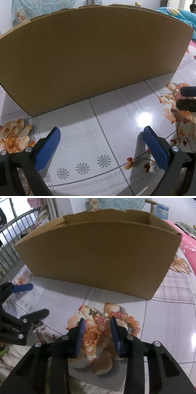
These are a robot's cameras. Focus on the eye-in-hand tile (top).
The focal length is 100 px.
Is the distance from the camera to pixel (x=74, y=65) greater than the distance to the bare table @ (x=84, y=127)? No
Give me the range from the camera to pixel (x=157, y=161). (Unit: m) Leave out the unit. 0.065
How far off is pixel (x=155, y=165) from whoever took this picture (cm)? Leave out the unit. 8.5
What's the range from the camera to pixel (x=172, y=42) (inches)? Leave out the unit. 4.1
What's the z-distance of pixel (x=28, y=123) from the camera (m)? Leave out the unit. 0.122
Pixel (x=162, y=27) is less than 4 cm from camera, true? No
